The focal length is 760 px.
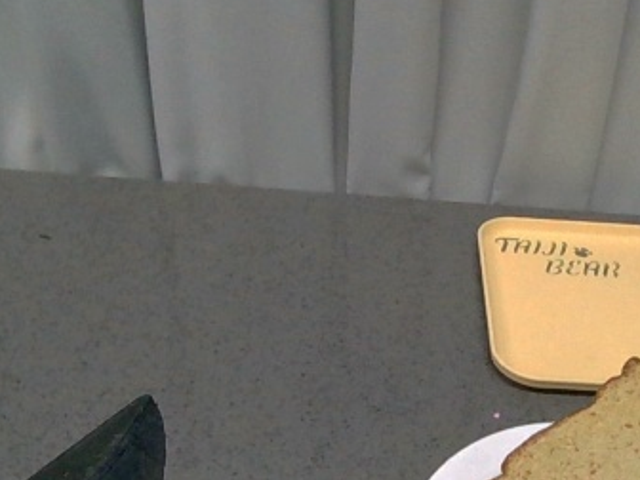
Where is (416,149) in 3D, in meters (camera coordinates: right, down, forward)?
(0.093, -0.086, 0.730)

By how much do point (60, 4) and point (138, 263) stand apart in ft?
0.80

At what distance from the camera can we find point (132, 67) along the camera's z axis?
2.450 ft

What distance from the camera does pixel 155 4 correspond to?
696 millimetres

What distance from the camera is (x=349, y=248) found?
673 millimetres

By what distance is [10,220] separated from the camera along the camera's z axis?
0.72 meters

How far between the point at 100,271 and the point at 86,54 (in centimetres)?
21.8

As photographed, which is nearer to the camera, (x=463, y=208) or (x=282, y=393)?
(x=282, y=393)

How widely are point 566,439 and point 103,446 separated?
13.24 inches

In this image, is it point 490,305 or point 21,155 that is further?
point 21,155

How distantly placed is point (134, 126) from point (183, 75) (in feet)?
0.28

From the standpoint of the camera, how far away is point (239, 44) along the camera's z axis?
27.73 inches

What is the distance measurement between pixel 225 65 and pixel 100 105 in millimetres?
138

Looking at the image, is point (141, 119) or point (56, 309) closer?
point (56, 309)

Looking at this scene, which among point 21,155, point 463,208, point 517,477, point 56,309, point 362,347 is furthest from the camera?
point 21,155

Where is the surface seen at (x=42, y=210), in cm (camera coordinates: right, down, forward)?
(-25.3, -2.6, 73.6)

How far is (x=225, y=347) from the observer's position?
554 mm

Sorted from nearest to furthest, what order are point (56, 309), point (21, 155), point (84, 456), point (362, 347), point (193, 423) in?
point (84, 456)
point (193, 423)
point (362, 347)
point (56, 309)
point (21, 155)

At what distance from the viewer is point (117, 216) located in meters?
0.72

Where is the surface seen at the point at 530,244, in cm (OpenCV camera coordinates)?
(19.1, 0.4, 67.6)

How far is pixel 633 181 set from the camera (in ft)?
2.36

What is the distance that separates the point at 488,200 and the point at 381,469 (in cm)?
37.2

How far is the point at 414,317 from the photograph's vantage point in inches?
23.03
